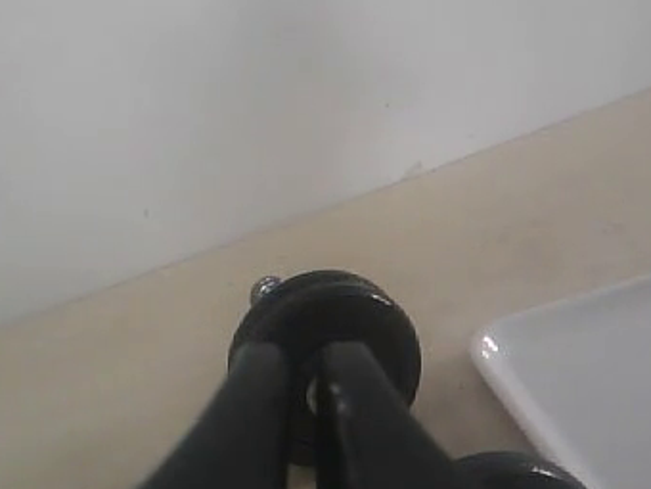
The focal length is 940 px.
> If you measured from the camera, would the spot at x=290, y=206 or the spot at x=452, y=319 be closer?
the spot at x=452, y=319
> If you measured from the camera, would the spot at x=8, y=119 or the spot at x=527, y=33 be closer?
the spot at x=8, y=119
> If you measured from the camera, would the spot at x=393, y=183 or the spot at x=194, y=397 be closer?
the spot at x=194, y=397
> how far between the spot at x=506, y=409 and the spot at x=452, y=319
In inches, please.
3.4 in
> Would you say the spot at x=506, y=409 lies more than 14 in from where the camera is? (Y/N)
Y
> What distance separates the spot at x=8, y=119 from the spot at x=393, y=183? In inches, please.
11.0 in
